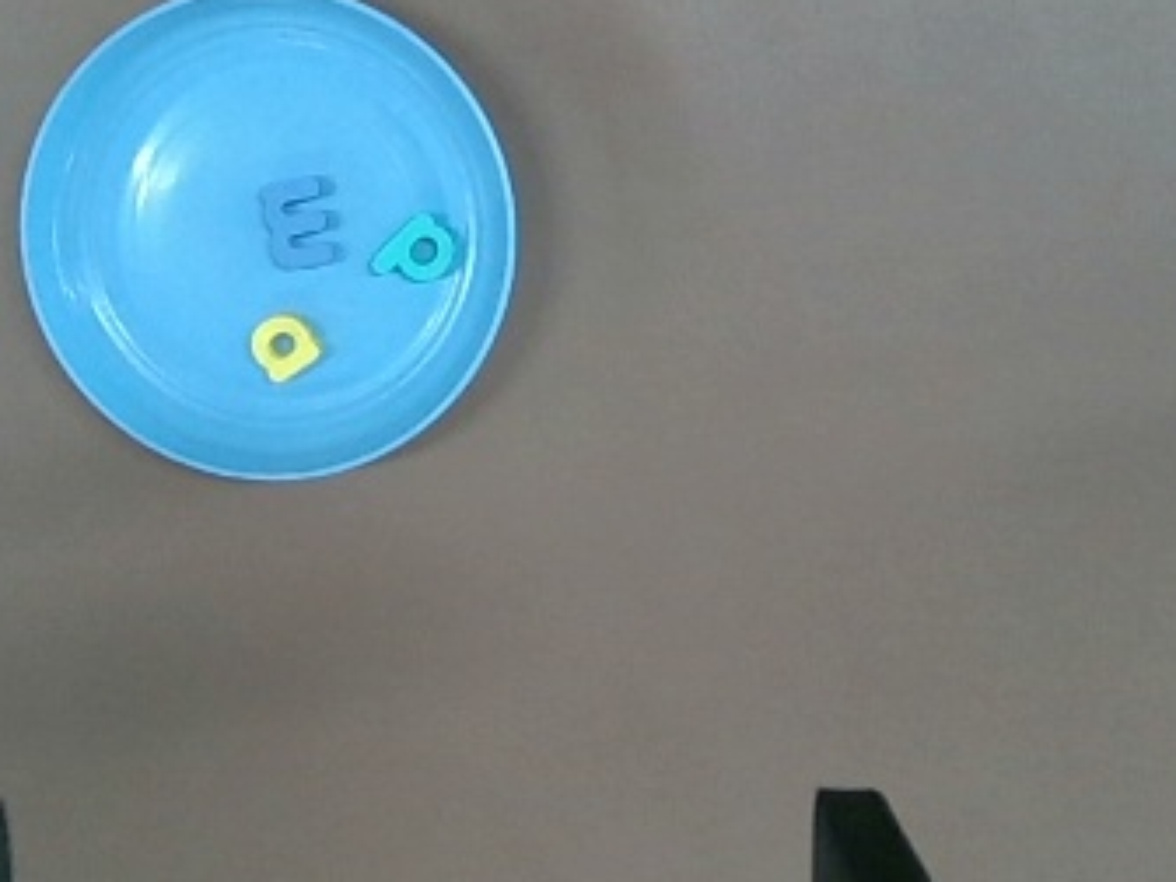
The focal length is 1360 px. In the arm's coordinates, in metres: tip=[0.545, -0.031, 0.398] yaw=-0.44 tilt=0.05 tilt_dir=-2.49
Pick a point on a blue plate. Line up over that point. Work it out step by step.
Blue plate: pixel (148, 197)
Spot straight below the gripper: (500, 341)
Error right in the image ≈ -0.143 m
Error up in the image ≈ 0.060 m
Image right, in the arm's axes = (cos(yaw), sin(yaw)) = (cos(-0.44), sin(-0.44)) = (0.905, -0.426)
Image up, in the arm's axes = (-sin(yaw), cos(yaw)) = (0.426, 0.905)
Move = error right × image right + error up × image up = -0.143 × (0.905, -0.426) + 0.060 × (0.426, 0.905) = (-0.104, 0.115) m
New position = tip + move = (0.545, -0.031) + (-0.104, 0.115) = (0.441, 0.084) m
Length of the move = √((-0.104)² + 0.115²) = 0.155 m
Lined up already (within 0.02 m)? 0.155 ≥ 0.02, so no
